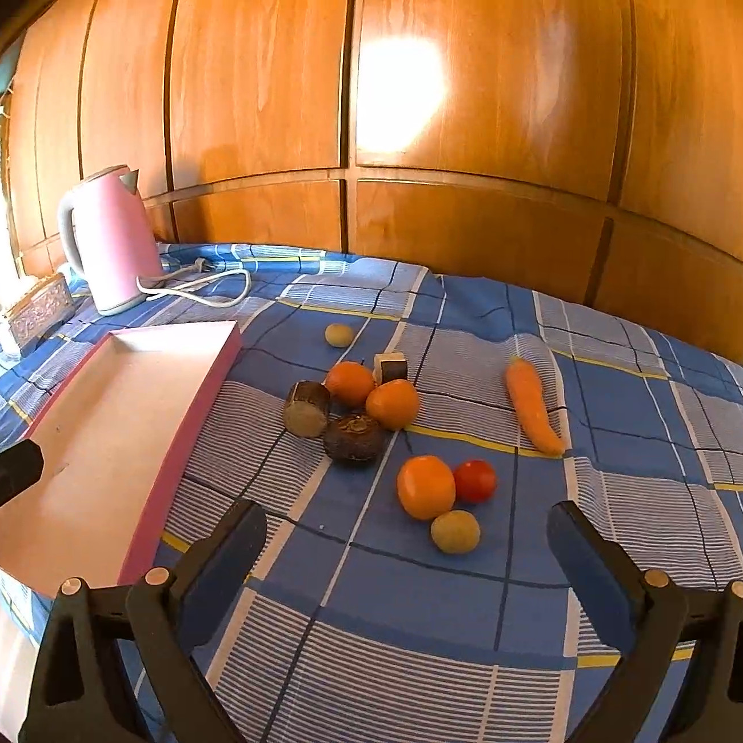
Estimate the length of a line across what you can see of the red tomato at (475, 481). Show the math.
Real size ≈ 2.7 cm
Edges: (472, 460), (478, 502)
Size in the image = sqrt((478 - 472)^2 + (502 - 460)^2) = 42 px
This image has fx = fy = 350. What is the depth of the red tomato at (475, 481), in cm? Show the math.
Distance from the camera = focal length * real size / size in the image = 350 * 2.7 / 42 = 22.5 cm
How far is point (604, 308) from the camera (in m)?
0.48
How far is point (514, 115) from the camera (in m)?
0.34
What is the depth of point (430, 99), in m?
0.35
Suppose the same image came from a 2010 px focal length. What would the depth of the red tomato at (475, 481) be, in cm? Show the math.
Distance from the camera = focal length * real size / size in the image = 2010 * 2.7 / 42 = 129.2 cm
